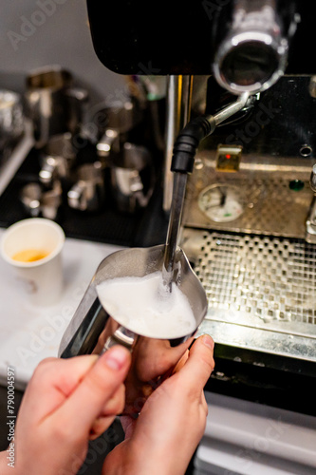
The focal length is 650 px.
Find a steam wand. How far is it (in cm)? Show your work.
Position in the image: (183, 170)
Edge pixels: (164, 288), (238, 96)
Size in pixels = sqrt((238 - 164)**2 + (288 - 96)**2) = 206 px
True size ~ 19.0 cm
Distance from the camera = focal length * true size / size in pixels = 650 * 19.0 / 206 = 60.0 cm
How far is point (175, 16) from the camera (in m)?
0.618
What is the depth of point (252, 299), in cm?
83.4
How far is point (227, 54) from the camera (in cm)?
56.8
